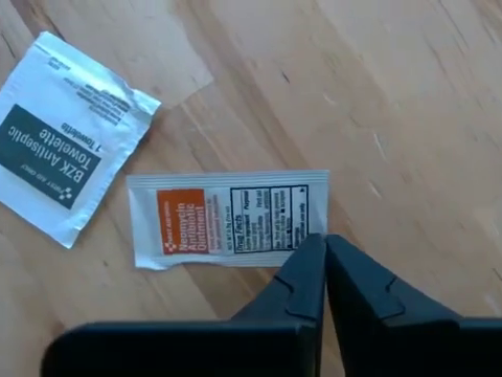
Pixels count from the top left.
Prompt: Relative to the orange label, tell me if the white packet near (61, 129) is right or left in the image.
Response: left

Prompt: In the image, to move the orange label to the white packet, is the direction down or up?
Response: up

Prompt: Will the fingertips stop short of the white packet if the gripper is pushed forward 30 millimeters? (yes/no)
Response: no

